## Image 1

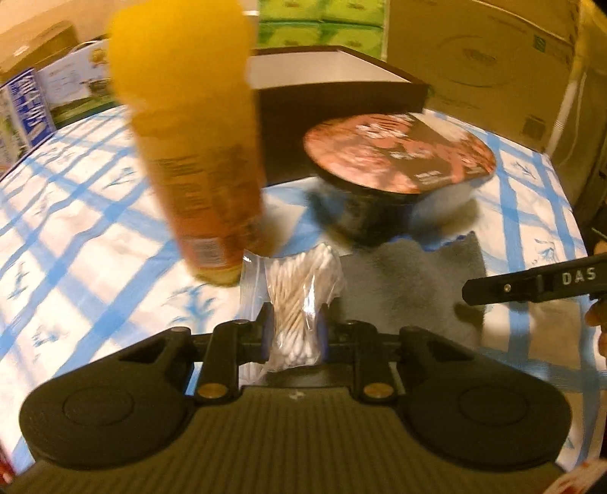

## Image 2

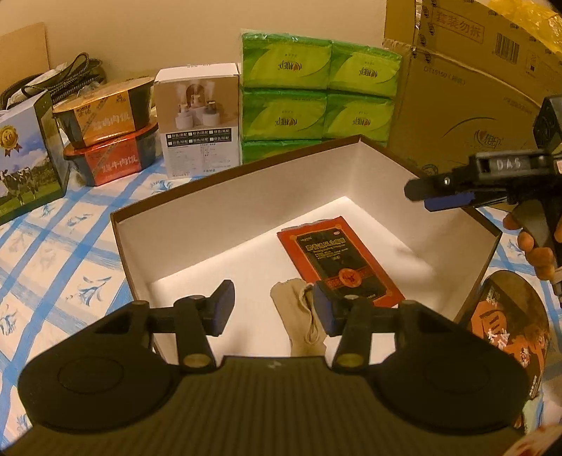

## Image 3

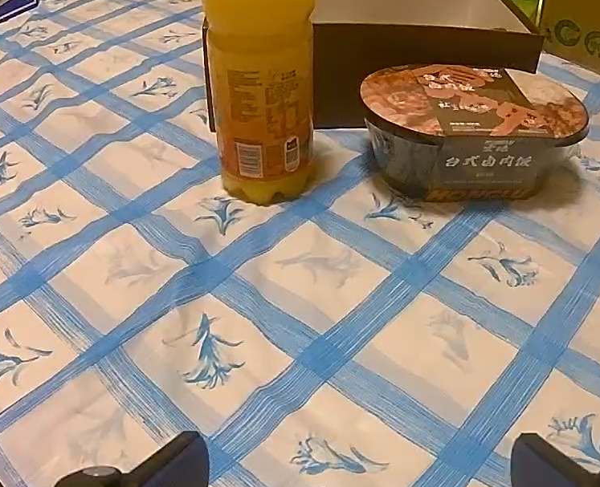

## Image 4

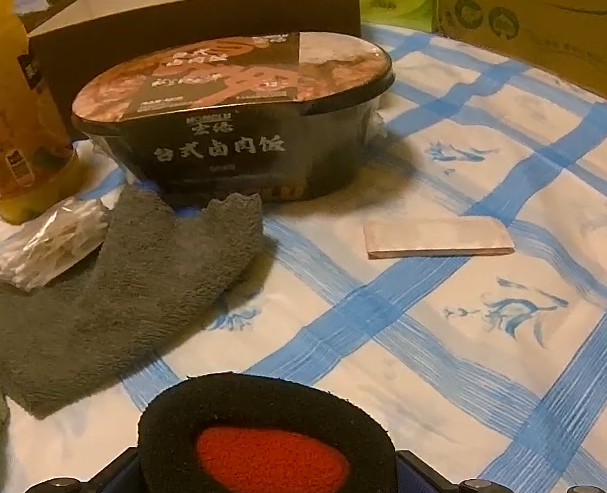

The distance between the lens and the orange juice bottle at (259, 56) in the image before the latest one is 0.44 m.
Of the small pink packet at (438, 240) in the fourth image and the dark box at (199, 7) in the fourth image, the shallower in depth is the small pink packet.
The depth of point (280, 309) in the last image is 0.26 m.
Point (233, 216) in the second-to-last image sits 0.52 m from the camera.
